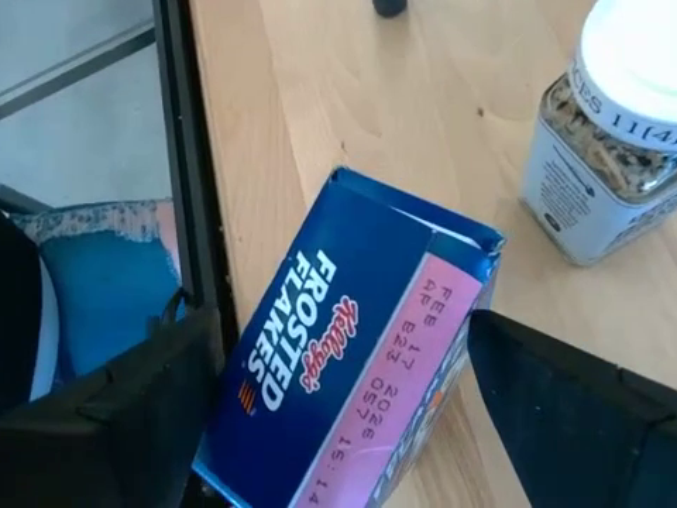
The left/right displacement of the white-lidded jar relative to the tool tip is 6.4 centimetres right.
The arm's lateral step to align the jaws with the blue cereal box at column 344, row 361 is 0.3 centimetres left.
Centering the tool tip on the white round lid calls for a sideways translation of 6.6 centimetres right.
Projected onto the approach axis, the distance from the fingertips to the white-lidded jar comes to 0.6 centimetres.
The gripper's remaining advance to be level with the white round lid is 0.8 centimetres.
